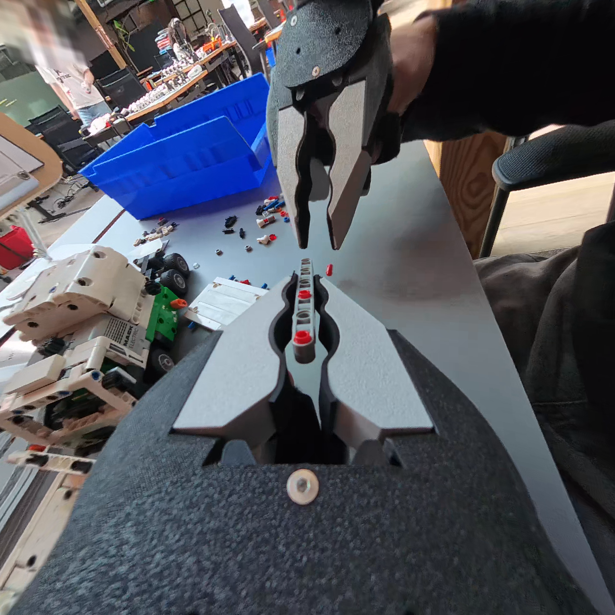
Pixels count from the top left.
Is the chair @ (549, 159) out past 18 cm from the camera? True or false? True.
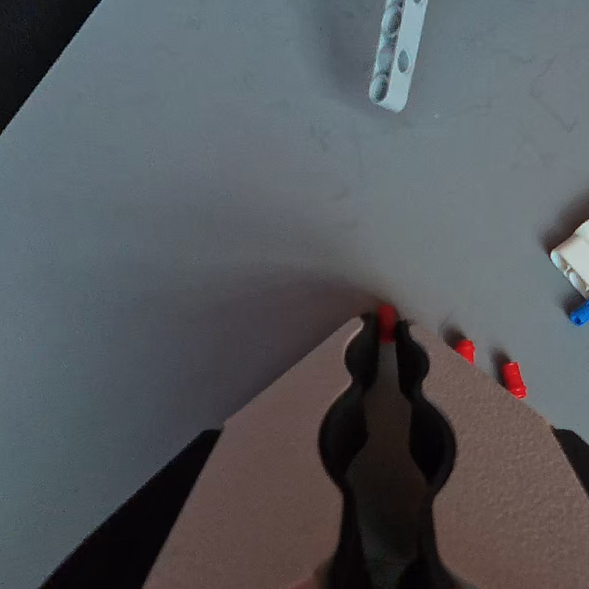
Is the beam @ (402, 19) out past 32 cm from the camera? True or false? False.
